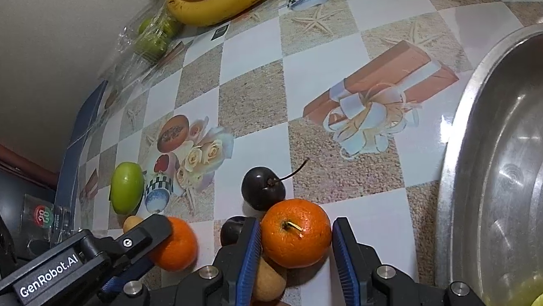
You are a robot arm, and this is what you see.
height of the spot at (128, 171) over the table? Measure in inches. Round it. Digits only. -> 1
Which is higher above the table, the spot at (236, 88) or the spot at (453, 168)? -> spot at (453, 168)
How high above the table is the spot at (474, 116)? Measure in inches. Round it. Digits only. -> 1
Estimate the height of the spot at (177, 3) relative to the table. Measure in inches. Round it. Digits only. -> 2
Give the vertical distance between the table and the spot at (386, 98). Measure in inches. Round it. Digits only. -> 0
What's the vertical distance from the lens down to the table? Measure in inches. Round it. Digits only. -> 5
